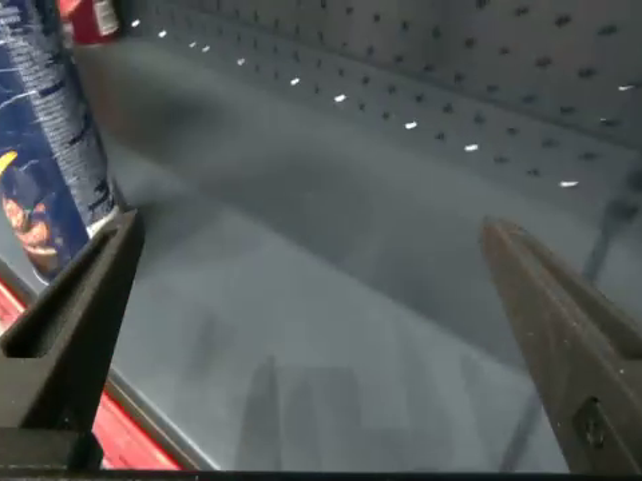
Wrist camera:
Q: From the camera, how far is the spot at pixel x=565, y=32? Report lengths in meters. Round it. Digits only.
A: 0.27
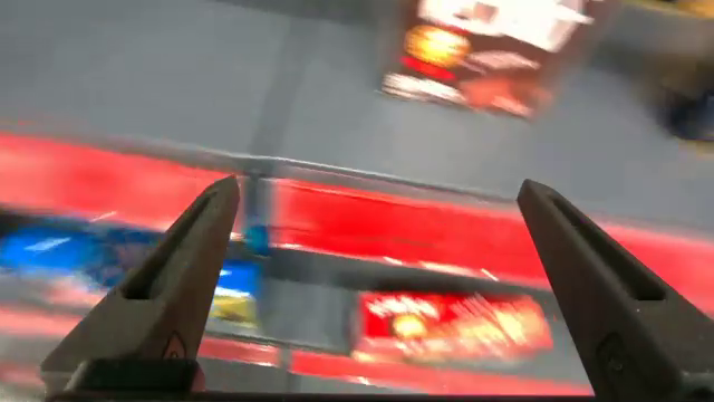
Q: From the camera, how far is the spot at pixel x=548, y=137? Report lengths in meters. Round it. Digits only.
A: 0.22
